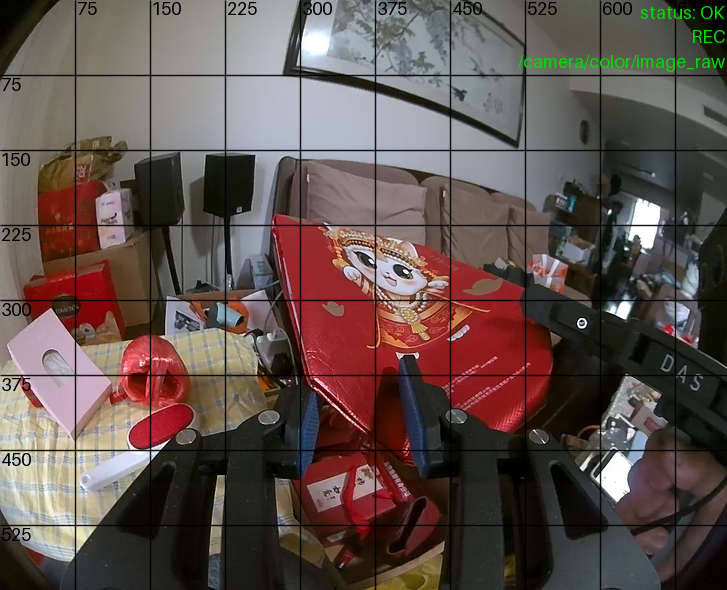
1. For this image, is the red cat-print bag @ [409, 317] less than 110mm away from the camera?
no
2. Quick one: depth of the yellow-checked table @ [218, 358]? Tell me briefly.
From the viewpoint of this photo, the yellow-checked table @ [218, 358] is 413mm away.
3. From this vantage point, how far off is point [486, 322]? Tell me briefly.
The depth of point [486, 322] is 158mm.
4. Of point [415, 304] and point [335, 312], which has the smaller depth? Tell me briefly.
Of point [415, 304] and point [335, 312], nearest the camera position is point [335, 312].
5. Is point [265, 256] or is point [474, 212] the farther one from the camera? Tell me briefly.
Depth comparison of point [265, 256] and point [474, 212]: the farther is point [474, 212].
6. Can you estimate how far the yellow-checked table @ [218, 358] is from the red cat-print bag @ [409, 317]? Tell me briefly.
The 3D distance between the red cat-print bag @ [409, 317] and the yellow-checked table @ [218, 358] comes to 377mm.
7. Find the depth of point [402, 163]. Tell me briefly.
Point [402, 163] appears at a camera distance of 1338mm.
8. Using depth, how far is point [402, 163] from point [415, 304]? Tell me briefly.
The estimated distance from point [415, 304] to point [402, 163] is 1357mm.
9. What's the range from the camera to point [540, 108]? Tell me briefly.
The depth of point [540, 108] is 1623mm.
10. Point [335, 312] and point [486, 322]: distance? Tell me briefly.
The actual distance between point [335, 312] and point [486, 322] is close to 94mm.
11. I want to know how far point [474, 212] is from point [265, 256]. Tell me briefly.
The distance of point [474, 212] from point [265, 256] is about 1053mm.
